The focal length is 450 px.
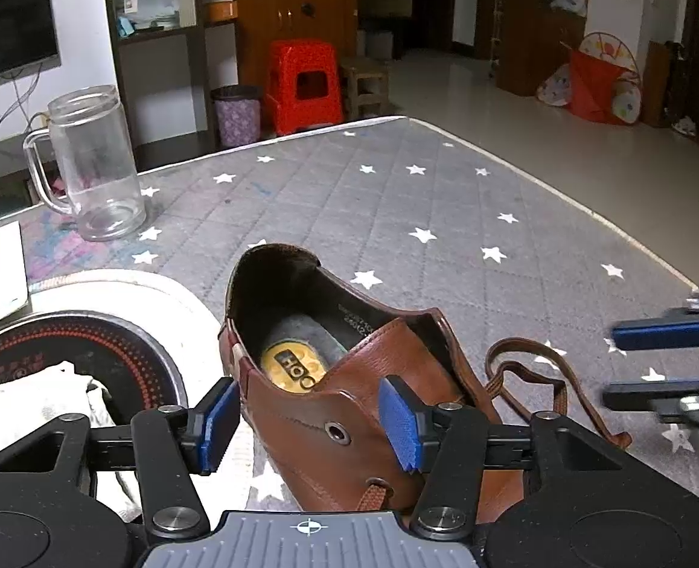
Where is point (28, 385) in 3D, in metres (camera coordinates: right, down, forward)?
(-0.214, 0.069, 0.243)

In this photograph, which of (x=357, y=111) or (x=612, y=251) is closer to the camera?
(x=612, y=251)

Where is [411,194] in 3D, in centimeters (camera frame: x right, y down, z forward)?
(6.6, -9.3, 46.7)

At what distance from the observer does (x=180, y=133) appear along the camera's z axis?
2054 mm

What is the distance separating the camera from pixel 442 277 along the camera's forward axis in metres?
0.360

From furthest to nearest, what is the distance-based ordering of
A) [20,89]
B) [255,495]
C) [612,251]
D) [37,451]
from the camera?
[20,89]
[612,251]
[255,495]
[37,451]

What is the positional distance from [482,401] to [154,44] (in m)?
2.066

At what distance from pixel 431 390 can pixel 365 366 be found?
29 millimetres

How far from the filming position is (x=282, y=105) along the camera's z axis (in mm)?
2021

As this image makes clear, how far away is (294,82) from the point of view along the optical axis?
6.529ft

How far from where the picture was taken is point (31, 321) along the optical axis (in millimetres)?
299

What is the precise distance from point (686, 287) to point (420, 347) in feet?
1.193

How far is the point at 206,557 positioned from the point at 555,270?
0.389 meters

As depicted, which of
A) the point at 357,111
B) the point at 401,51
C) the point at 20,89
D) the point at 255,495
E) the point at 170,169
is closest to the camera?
the point at 255,495

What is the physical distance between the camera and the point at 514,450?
3.40 inches

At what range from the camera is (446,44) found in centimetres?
436.3

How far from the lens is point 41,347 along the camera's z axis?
10.98 inches

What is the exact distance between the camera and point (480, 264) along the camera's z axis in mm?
378

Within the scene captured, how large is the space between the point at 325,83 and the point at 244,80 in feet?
1.341

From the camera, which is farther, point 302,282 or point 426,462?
point 302,282

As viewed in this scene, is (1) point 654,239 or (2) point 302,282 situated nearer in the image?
(2) point 302,282

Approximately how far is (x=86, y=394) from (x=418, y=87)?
136.58 inches

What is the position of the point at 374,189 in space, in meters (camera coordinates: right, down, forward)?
(0.027, -0.100, 0.474)
